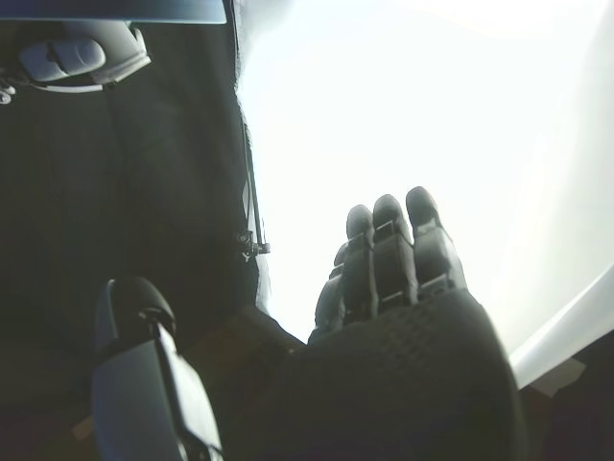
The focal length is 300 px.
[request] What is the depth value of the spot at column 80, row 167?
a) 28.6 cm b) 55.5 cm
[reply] b) 55.5 cm
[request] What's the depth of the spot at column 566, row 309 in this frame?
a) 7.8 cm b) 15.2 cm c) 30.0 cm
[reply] c) 30.0 cm
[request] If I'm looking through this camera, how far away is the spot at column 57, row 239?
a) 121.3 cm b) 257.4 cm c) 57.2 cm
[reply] c) 57.2 cm
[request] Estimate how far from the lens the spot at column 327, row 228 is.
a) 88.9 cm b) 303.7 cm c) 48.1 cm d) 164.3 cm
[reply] c) 48.1 cm
